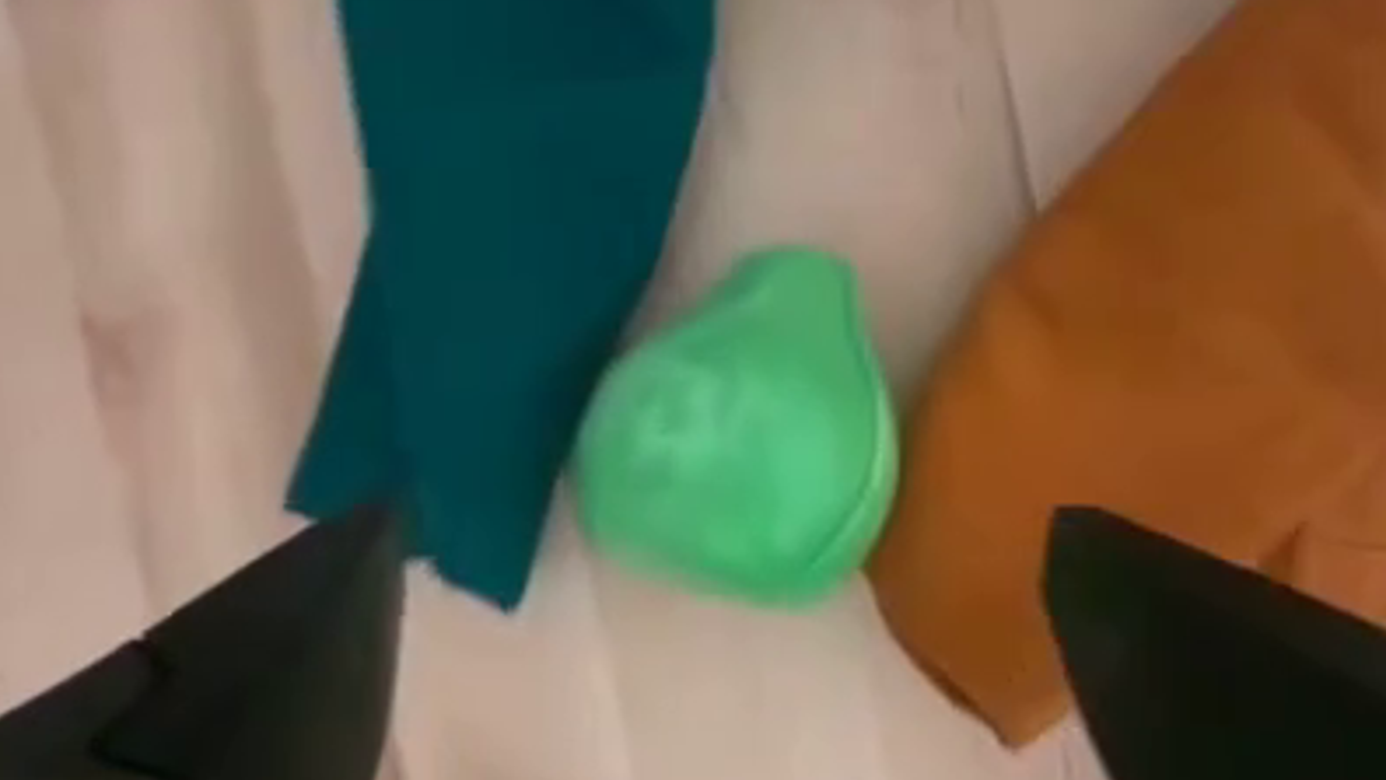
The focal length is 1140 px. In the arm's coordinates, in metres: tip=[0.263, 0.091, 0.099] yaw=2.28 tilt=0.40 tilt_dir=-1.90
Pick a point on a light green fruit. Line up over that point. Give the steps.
Light green fruit: pixel (733, 466)
Going straight down, the gripper lands at: (766, 479)
Gap right in the image ≈ -0.005 m
Gap up in the image ≈ 0.002 m
Image right, in the arm's axes = (cos(yaw), sin(yaw)) = (cos(2.28), sin(2.28)) = (-0.651, 0.759)
Image up, in the arm's axes = (-sin(yaw), cos(yaw)) = (-0.759, -0.651)
Move = gap right · image right + gap up · image up = -0.005 · (-0.651, 0.759) + 0.002 · (-0.759, -0.651) = (0.002, -0.005) m
Goal = tip + move = (0.263, 0.091) + (0.002, -0.005) = (0.265, 0.086) m
Length of the move = √(0.002² + (-0.005)²) = 0.005 m
Lined up to begin with (within 0.02 m)? 0.005 < 0.02, so yes
